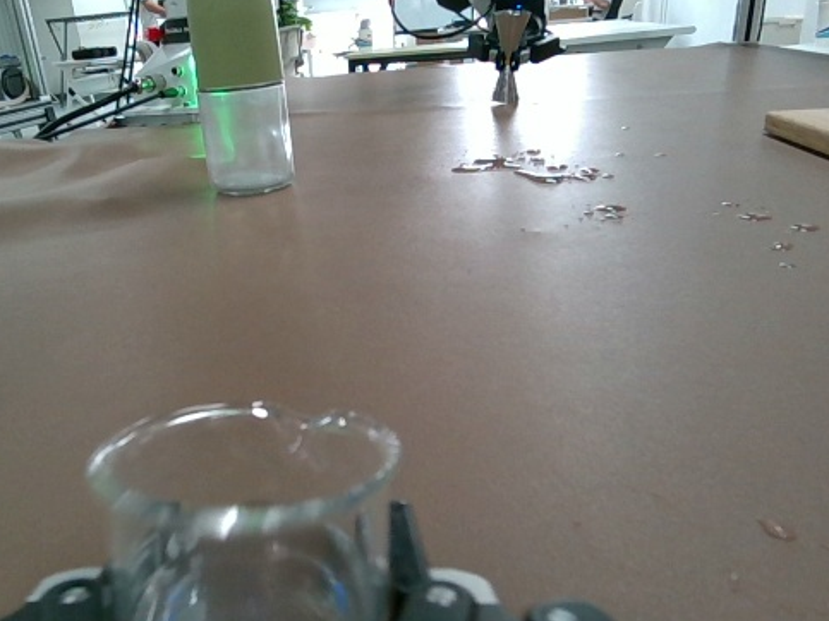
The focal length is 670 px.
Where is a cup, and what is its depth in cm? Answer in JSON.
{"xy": [249, 572], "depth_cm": 11.6}
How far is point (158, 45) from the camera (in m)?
1.04
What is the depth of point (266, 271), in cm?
36.6
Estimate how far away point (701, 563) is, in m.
0.15
